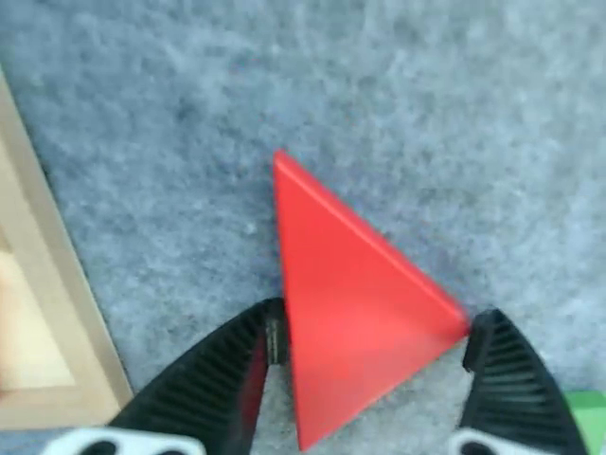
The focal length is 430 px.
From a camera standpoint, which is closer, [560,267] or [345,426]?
[560,267]

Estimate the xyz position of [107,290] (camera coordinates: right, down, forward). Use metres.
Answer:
(-0.056, 0.017, 0.116)

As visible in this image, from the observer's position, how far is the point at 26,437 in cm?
14.3

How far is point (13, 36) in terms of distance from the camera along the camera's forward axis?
0.088 meters

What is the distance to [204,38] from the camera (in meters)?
0.088

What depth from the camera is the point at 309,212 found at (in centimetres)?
9.5

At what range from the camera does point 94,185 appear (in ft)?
0.335

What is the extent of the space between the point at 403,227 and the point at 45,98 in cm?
8.6

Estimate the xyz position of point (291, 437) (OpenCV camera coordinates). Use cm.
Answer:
(-0.7, 6.8, 13.9)

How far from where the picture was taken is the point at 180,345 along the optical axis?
0.404 ft

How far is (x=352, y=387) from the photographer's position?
0.115 metres

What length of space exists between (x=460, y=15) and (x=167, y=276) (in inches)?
3.60

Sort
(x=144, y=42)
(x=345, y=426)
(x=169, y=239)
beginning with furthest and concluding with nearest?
(x=345, y=426) → (x=169, y=239) → (x=144, y=42)

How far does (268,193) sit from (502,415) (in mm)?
67

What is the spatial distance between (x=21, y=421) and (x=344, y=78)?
13.5 centimetres

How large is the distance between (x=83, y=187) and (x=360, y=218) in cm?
6.7

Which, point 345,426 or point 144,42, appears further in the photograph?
point 345,426

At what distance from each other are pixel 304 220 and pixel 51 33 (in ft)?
0.213

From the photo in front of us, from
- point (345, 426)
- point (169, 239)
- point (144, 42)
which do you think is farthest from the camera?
point (345, 426)

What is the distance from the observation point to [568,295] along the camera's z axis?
0.370 feet

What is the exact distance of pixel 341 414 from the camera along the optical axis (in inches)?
4.68

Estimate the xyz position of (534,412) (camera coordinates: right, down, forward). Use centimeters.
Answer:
(4.2, 3.5, 8.1)

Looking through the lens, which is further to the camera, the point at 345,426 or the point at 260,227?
the point at 345,426
